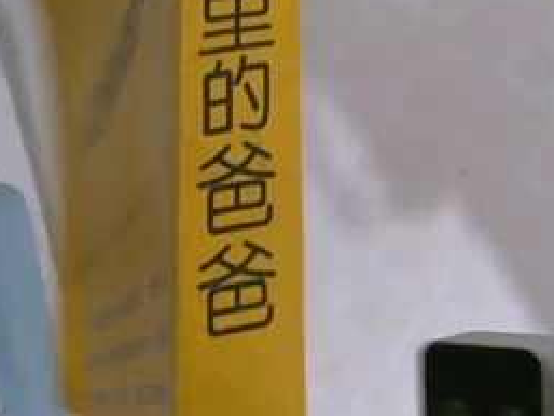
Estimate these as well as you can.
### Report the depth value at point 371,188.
Around 57.2 centimeters

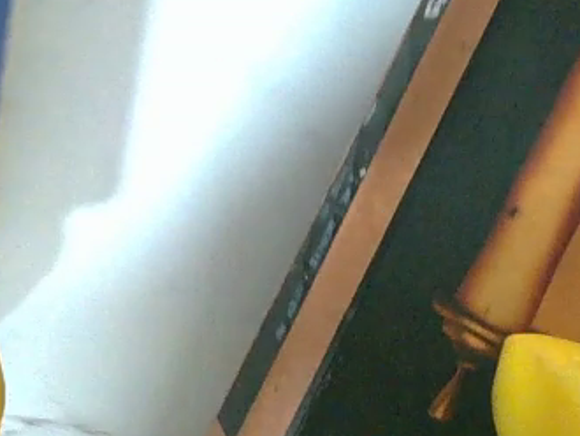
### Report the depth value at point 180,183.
Around 15.5 centimeters

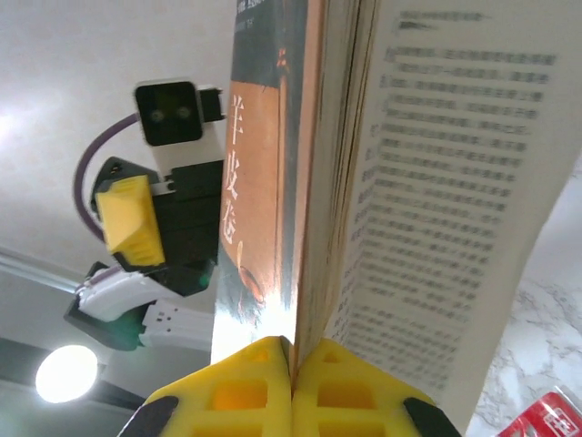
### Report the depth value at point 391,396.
Around 6.3 centimeters

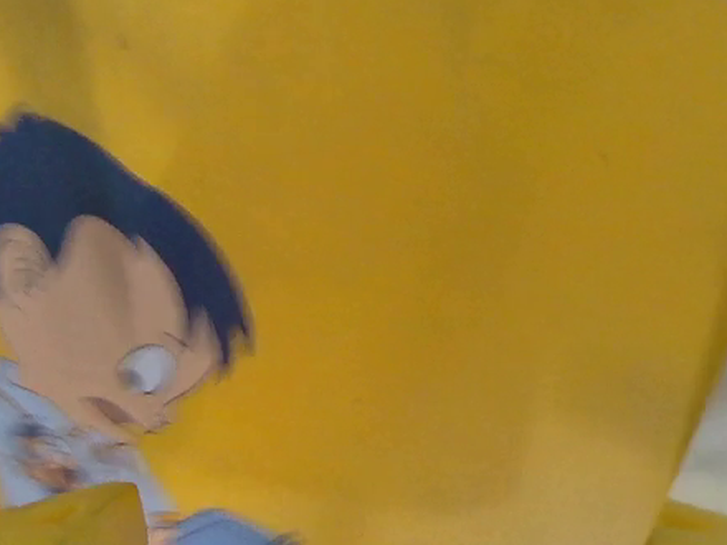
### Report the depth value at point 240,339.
Around 9.7 centimeters

